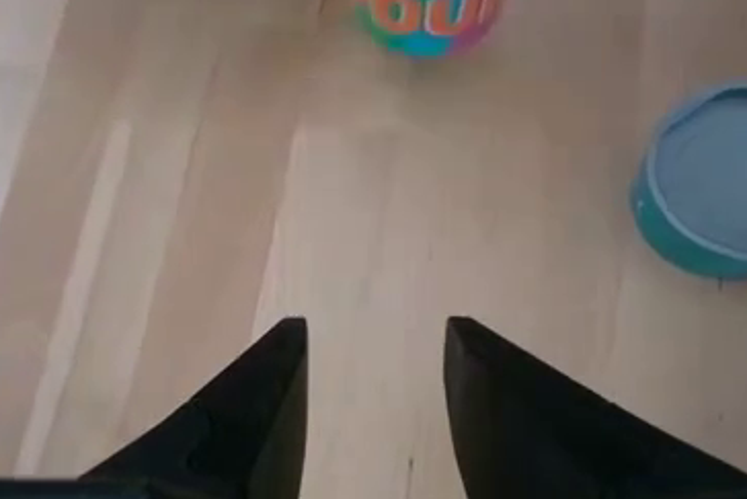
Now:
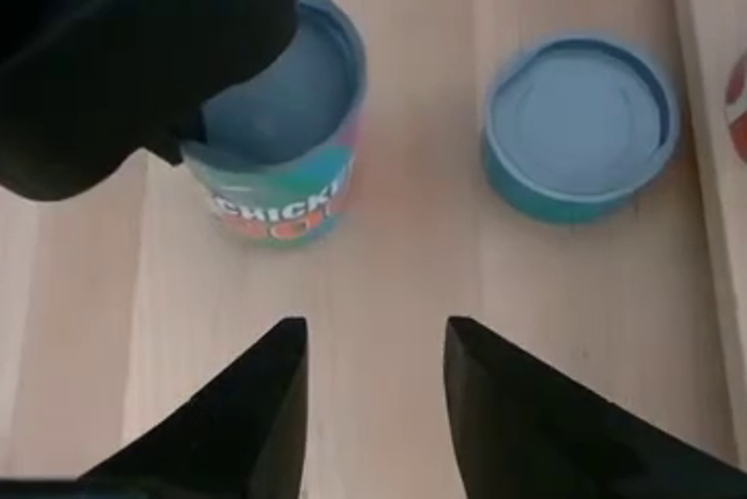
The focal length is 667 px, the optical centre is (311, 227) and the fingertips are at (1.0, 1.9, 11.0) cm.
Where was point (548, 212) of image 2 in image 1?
[695, 261]
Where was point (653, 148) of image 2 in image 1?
out of view
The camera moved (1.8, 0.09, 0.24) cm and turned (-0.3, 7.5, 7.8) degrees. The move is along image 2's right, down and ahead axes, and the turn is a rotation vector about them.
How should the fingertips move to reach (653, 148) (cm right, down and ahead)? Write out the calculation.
In image 1: out of view, so can't triangulate
Depth by eye ≈ 23.0 cm
Right of the camera = (x - centre x) × depth / focal length = (653 - 311) × 23.0 / 667 = 11.8 cm
Down from the camera = (y - centre y) × depth / focal length = (148 - 227) × 23.0 / 667 = -2.7 cm
Offset = (right, down, depth) - fingertips = (11.8, -2.7, 23.0) - (1.0, 1.9, 11.0) = (10.8, -4.6, 12.0) cm
Between the fingers? no
